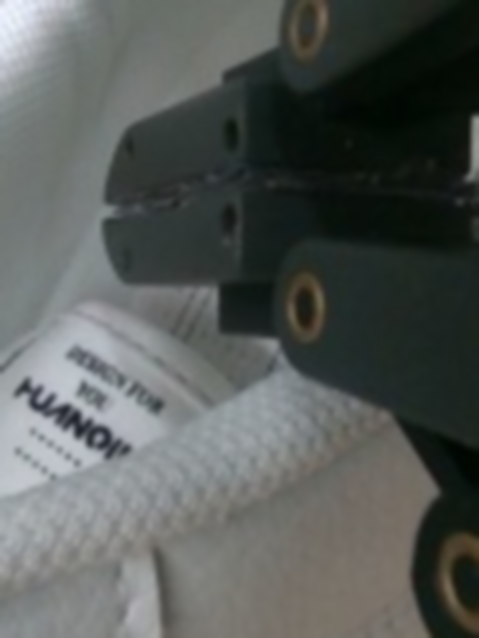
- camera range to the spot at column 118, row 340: 0.13 metres.
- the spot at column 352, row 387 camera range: 0.07 metres.
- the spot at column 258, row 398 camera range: 0.10 metres.
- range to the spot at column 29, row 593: 0.09 metres.
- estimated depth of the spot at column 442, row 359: 0.06 metres.
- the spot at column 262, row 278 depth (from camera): 0.09 metres.
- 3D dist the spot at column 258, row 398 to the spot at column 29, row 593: 0.03 metres.
